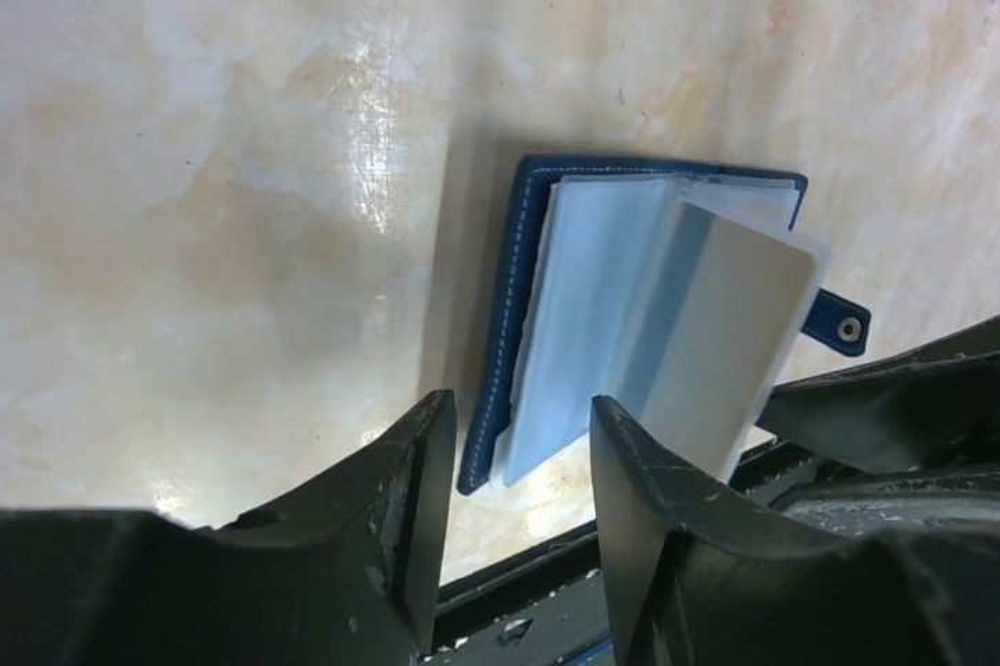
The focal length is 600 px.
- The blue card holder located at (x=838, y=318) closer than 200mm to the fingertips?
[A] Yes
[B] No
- [A] Yes
